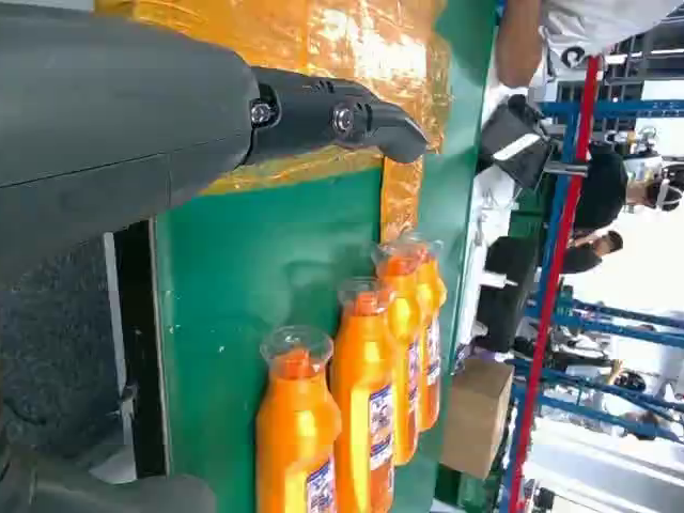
(1) Depth estimate for pixel column 20, row 424, please.
A) 150 cm B) 94 cm C) 37 cm D) 59 cm
Solution: B)
(2) is pixel column 264, row 339 closer than 17 cm to the camera
A) No B) Yes
Solution: A)
(3) How far into the scene is pixel column 251, row 447, counting from the camera?
A) 9 cm B) 19 cm C) 41 cm D) 89 cm
Solution: C)
